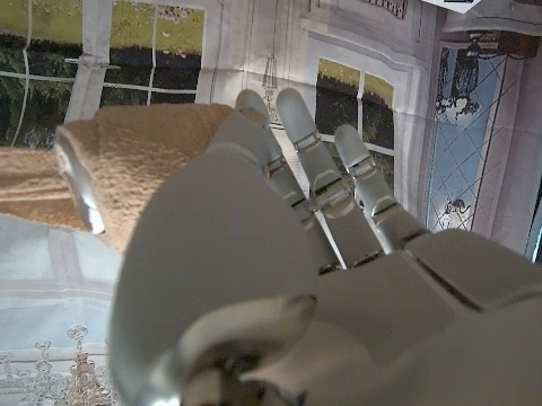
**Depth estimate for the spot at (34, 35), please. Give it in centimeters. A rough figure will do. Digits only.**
44

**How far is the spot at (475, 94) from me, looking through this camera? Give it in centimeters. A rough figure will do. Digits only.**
48

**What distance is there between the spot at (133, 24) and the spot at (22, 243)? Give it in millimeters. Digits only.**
347

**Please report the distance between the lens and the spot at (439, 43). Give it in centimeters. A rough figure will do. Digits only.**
49

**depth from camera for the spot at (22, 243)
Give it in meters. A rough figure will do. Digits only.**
0.41

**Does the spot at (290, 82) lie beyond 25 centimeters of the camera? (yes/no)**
yes

